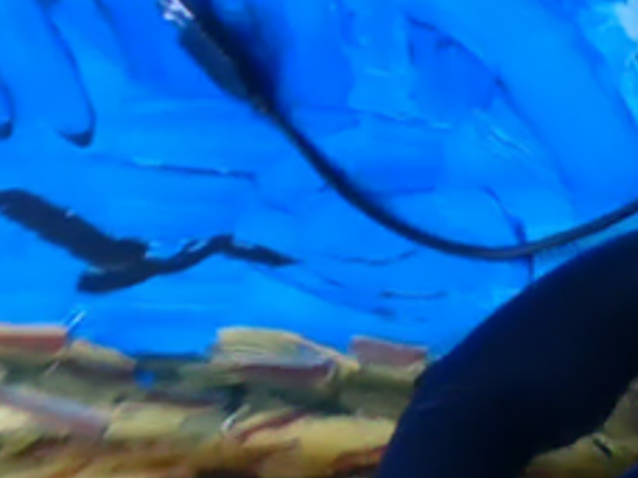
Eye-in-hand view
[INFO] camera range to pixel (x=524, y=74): 14.6 inches
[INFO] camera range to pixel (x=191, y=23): 14.5 inches
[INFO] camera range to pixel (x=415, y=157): 14.7 inches
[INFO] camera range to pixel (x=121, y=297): 15.0 inches
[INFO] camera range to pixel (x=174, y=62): 14.6 inches
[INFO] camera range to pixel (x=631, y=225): 14.8 inches
